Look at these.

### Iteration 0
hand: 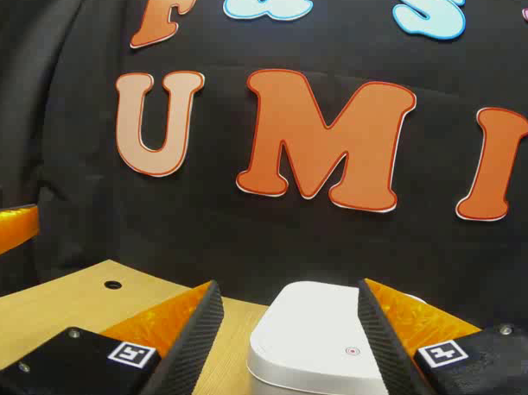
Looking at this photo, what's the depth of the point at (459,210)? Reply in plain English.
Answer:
It's 19.6in away.

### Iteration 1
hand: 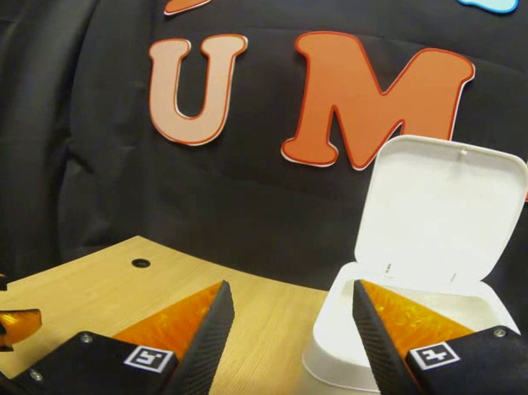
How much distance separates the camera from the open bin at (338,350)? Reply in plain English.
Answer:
7.0in, roughly.

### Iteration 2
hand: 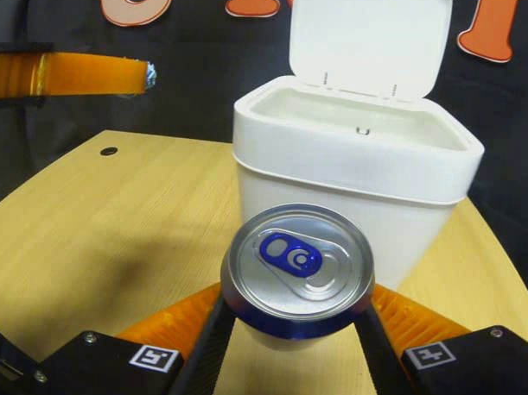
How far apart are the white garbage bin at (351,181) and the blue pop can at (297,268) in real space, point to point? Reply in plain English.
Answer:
About 4.3in.
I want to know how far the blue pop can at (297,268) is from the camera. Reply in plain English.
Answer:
Its depth is about 4.0in.
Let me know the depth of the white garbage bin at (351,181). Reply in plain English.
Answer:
Depth: 7.4in.
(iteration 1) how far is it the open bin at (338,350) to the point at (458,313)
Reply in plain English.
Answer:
Estimated: 8.1in.
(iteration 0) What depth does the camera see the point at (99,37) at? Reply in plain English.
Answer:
It's about 23.7in away.
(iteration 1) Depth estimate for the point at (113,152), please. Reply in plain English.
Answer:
Its depth is about 28.0in.
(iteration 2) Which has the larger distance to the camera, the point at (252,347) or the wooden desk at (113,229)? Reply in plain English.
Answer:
I think the wooden desk at (113,229).
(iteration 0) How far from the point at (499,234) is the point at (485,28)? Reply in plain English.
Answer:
Around 22.1in.
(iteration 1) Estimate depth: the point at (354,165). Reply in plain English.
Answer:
The camera is 19.7in from the point at (354,165).
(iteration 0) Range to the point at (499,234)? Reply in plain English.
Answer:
I'd say 19.0in.
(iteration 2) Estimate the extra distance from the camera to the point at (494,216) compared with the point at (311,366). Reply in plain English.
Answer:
16.1in more distance.
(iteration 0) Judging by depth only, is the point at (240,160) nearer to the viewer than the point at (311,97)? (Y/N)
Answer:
N
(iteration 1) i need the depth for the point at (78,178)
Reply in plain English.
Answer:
The point at (78,178) sits about 26.9in away.
